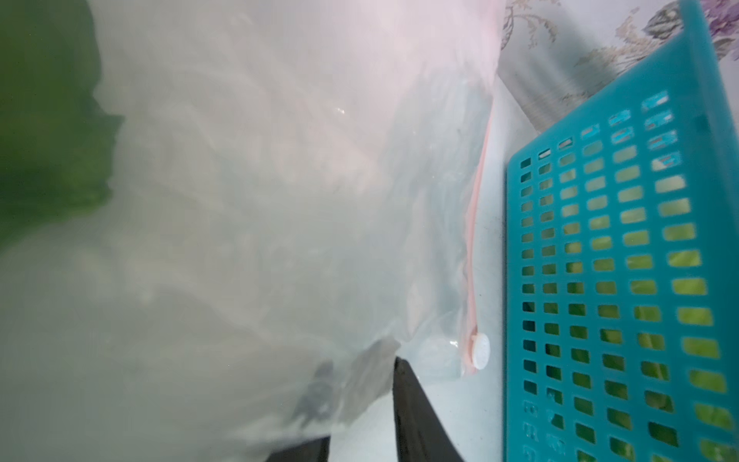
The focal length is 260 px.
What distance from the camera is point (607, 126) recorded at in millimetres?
144

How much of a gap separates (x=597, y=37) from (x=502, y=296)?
223mm

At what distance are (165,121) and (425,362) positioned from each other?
0.486 ft

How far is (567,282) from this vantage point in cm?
14.6

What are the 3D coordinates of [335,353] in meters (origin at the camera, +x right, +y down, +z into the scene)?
(-0.013, 0.050, 0.110)

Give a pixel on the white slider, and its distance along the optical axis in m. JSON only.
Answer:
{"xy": [480, 352], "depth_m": 0.156}

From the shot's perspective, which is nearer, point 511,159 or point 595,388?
point 595,388

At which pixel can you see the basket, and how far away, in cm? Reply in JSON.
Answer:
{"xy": [515, 280], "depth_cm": 17.6}

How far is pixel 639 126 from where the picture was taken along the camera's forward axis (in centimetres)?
13.0

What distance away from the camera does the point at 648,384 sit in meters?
0.11

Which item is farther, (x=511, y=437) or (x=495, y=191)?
(x=495, y=191)

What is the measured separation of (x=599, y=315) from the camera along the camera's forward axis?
12.8cm

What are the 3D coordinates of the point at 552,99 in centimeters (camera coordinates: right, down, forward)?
(19.4, -12.4, 26.7)

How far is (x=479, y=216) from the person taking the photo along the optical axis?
0.18 metres

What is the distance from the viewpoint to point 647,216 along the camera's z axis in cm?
12.0

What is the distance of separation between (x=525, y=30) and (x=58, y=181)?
1.029ft

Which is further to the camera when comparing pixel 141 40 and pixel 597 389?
pixel 597 389

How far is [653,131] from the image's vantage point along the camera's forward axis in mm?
124
